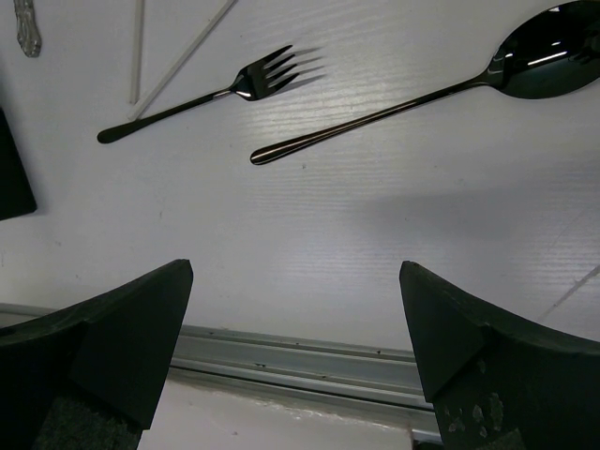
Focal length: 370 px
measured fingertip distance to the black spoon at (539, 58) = 0.15 m
